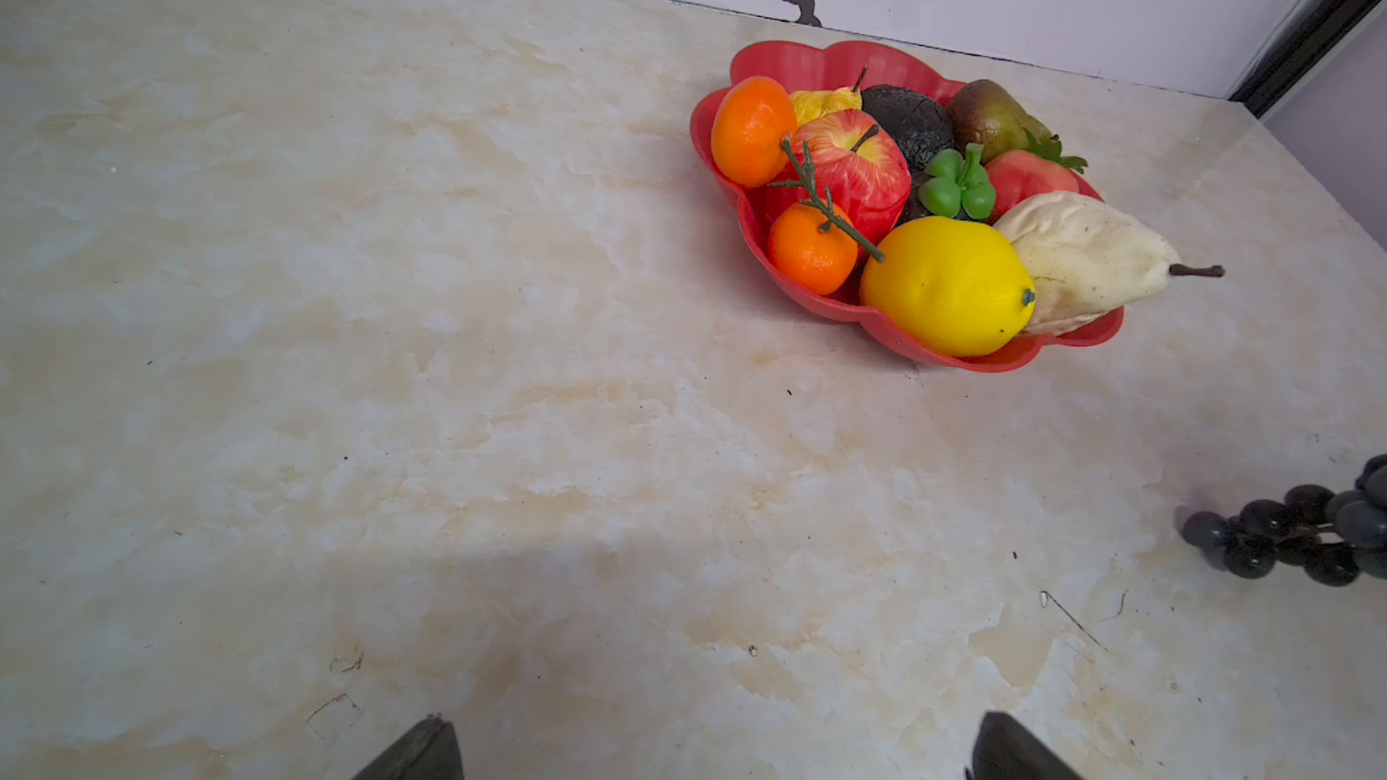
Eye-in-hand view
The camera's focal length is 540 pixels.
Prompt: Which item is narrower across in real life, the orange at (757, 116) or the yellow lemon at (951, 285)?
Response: The orange

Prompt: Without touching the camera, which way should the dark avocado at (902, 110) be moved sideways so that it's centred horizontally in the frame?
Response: Left

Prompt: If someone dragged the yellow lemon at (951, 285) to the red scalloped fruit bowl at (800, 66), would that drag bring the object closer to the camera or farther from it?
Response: Farther

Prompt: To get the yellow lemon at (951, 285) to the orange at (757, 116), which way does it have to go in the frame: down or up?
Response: Up

